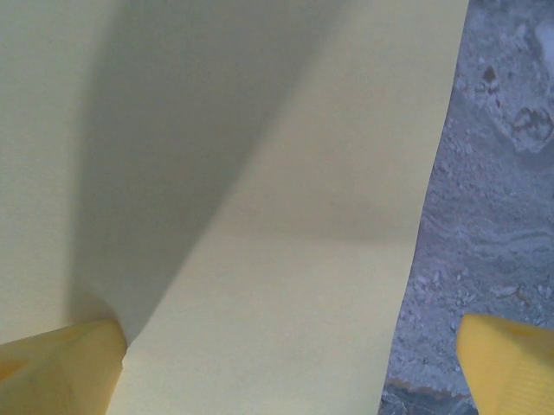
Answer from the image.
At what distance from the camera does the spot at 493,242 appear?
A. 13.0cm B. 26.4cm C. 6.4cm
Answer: A. 13.0cm
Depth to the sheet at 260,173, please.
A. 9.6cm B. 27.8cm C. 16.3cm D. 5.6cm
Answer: A. 9.6cm
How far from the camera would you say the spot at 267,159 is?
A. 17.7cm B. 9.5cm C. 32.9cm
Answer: B. 9.5cm
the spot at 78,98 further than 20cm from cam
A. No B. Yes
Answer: A. No
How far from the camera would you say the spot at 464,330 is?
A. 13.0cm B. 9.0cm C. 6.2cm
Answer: B. 9.0cm
